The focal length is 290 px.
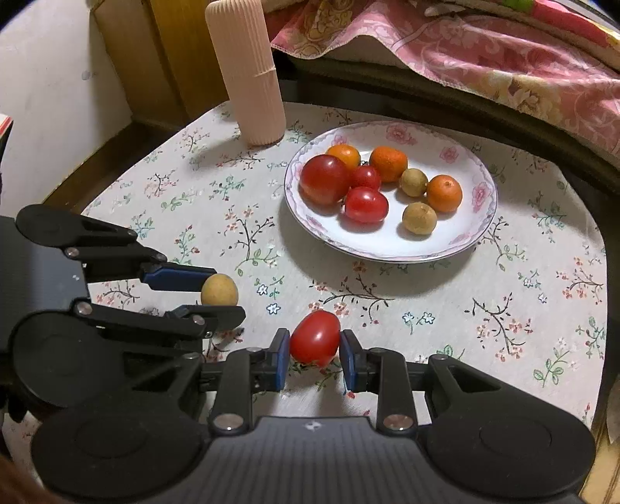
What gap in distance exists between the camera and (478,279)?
19.8cm

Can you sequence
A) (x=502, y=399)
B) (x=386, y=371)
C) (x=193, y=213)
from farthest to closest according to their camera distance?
(x=193, y=213) → (x=386, y=371) → (x=502, y=399)

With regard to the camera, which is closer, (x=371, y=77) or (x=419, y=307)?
(x=419, y=307)

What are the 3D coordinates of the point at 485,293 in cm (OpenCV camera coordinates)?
(13.1, 1.9, 19.1)

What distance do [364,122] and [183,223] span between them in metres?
0.216

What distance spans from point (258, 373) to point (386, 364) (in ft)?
0.146

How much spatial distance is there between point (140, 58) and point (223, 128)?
0.538 meters

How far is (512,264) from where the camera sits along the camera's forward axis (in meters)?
0.199

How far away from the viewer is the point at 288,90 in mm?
332

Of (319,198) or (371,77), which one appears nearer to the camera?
(319,198)

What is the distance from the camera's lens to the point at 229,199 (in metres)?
0.282

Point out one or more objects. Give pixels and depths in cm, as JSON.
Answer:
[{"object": "tall ribbed pink cylinder", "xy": [248, 73], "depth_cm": 24.4}, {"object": "floral plate", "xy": [465, 236], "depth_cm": 19.0}, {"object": "small red tomato", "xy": [315, 336], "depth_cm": 13.6}]

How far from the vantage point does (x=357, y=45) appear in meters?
0.249

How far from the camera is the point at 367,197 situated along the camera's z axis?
0.710ft

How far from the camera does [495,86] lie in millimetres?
175

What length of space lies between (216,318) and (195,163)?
9.92 inches

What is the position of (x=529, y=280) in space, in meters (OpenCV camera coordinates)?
(0.178, 0.009, 0.188)

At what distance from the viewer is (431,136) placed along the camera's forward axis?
0.259 metres
